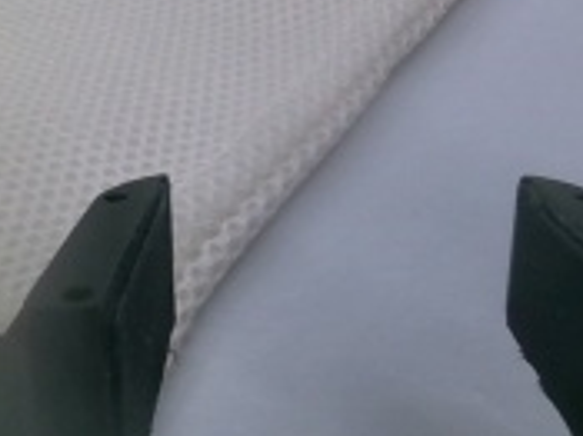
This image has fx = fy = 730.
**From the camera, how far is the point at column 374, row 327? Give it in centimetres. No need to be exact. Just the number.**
15

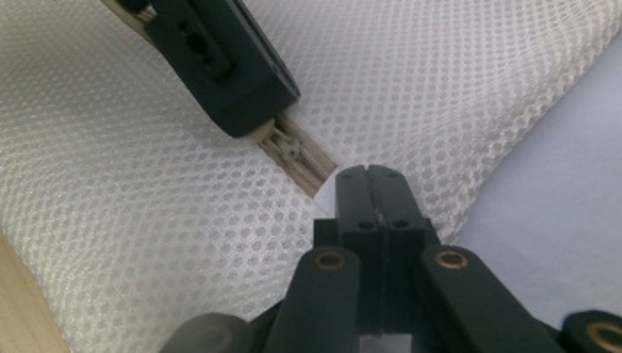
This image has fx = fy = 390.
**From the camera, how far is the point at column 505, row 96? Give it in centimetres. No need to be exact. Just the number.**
11

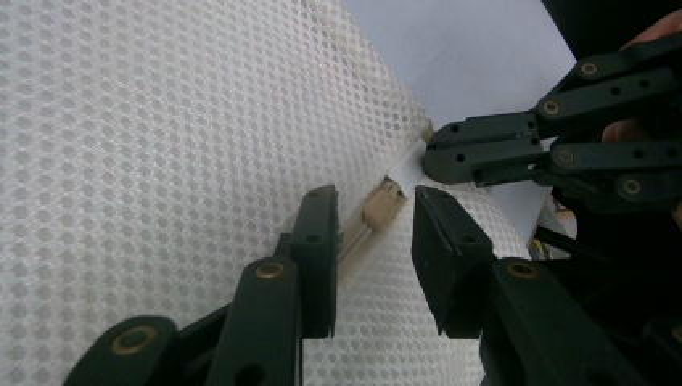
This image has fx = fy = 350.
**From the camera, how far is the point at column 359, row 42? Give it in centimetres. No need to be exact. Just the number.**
14

